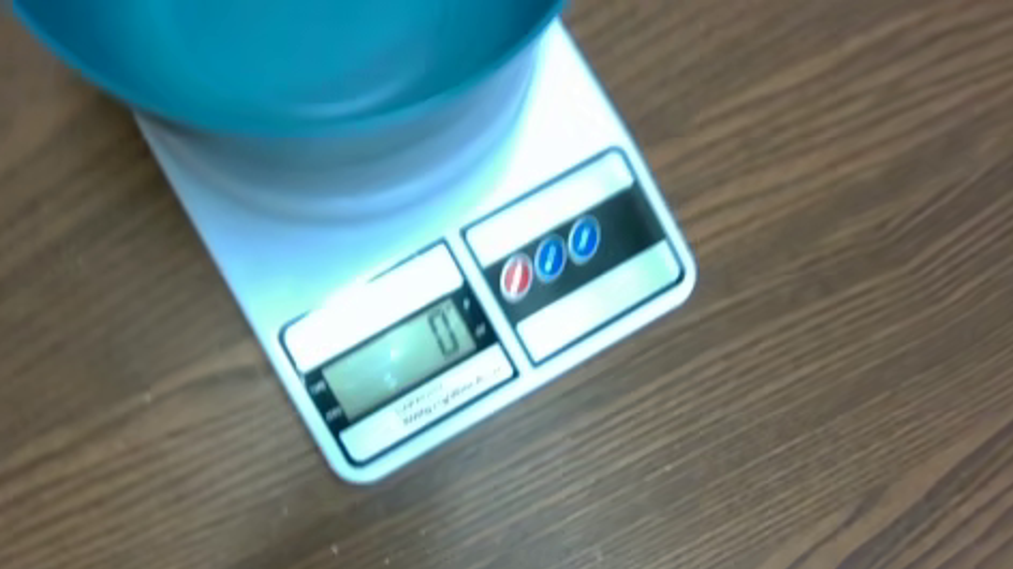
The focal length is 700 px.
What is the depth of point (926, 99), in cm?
28.5
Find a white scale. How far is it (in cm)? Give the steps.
Position in the image: (441, 267)
Opposite edges: (242, 308), (610, 103)
Size in the image = √((610 - 242)² + (308 - 103)²) = 421 px
Actual size ≈ 15.1 cm
Distance = focal length · actual size / size in the image = 700 · 15.1 / 421 = 25.1 cm
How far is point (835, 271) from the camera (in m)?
0.28
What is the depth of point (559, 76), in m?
0.25
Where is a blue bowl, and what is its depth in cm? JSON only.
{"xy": [265, 67], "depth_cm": 22.8}
